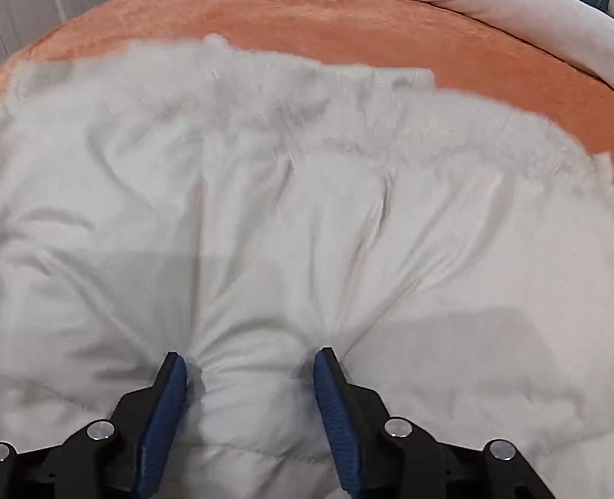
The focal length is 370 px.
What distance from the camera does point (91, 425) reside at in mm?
66

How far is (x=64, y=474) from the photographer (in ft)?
0.165

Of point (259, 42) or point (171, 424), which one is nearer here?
point (171, 424)

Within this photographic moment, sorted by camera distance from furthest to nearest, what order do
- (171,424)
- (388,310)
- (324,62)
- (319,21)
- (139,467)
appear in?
1. (319,21)
2. (324,62)
3. (388,310)
4. (171,424)
5. (139,467)

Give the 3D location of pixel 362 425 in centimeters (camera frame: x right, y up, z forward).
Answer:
(1.5, -4.2, 8.0)

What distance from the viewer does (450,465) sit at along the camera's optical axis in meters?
0.068

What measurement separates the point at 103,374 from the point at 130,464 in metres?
0.052

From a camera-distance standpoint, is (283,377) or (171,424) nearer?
(171,424)

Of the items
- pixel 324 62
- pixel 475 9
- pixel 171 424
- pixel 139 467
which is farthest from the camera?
pixel 475 9

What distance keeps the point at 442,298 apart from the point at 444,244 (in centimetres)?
2.6

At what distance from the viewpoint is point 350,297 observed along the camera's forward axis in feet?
0.433

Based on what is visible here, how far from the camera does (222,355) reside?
0.377 feet

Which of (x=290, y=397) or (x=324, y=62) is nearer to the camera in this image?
(x=290, y=397)

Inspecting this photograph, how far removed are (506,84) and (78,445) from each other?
1.835 ft

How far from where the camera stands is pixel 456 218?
0.159 m

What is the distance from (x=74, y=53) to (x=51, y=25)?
107.8cm

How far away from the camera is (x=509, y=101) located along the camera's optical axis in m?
0.377

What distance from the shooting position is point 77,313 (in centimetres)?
10.8

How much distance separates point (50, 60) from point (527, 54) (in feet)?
2.778

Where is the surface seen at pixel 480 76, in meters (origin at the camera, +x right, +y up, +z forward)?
(0.242, 0.232, 0.414)

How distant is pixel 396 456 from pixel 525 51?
0.793 metres

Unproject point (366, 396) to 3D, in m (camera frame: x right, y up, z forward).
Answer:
(0.017, -0.039, 0.091)

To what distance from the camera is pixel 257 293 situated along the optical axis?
129mm
